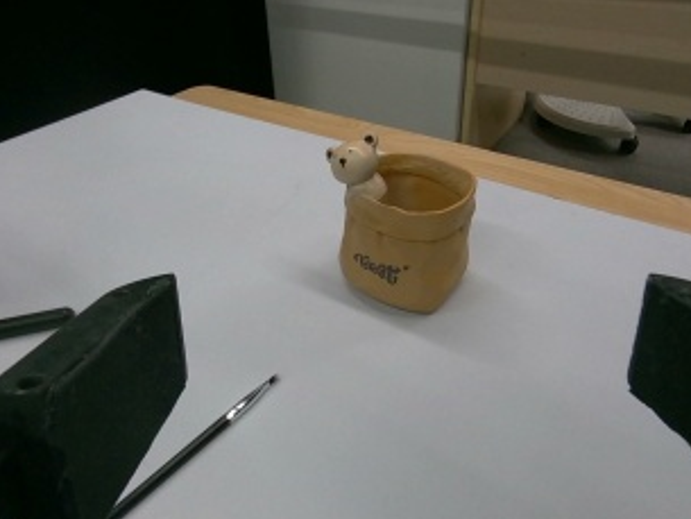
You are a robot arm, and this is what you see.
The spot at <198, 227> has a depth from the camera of 40.4 cm.
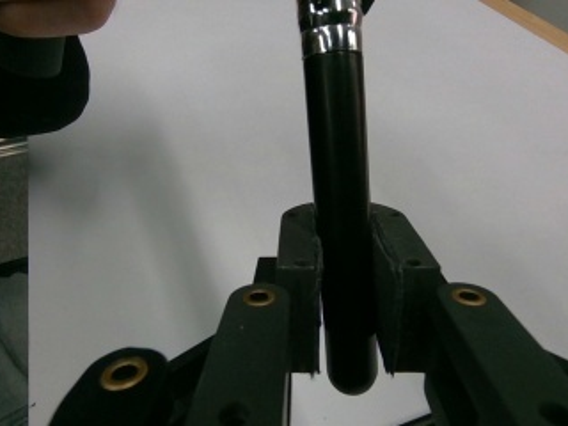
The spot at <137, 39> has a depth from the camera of 36.5 cm.
